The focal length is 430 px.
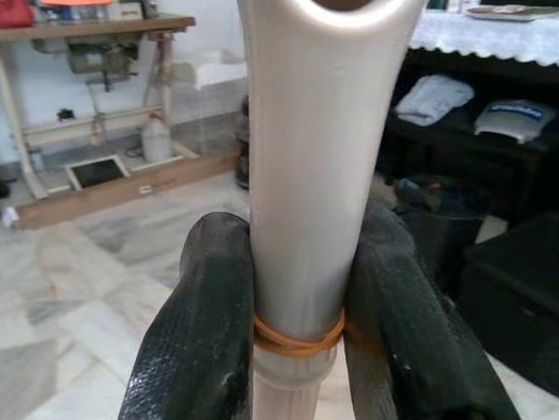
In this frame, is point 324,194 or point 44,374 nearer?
point 324,194

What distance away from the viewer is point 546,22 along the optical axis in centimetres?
119.6

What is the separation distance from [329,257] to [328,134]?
2.4 centimetres

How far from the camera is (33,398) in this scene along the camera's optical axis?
3.283ft

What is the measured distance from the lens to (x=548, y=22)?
119.4 centimetres

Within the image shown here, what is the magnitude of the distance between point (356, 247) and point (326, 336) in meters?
0.021

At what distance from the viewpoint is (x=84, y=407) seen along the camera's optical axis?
3.225 ft

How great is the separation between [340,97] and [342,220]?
2.2 centimetres

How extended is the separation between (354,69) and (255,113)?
1.6cm

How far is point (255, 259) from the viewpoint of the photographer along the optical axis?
0.083 m

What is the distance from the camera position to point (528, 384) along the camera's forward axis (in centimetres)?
104.6

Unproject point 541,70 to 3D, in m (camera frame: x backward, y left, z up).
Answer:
(-1.239, -0.736, 0.391)

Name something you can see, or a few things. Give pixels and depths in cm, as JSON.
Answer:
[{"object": "beige broom handle", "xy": [294, 169], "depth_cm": 6.9}]

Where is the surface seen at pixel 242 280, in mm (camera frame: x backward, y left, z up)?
(-75, 6, -12)

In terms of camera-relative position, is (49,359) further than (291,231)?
Yes

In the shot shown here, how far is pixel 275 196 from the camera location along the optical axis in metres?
0.072

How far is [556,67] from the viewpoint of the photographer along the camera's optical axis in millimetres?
1216
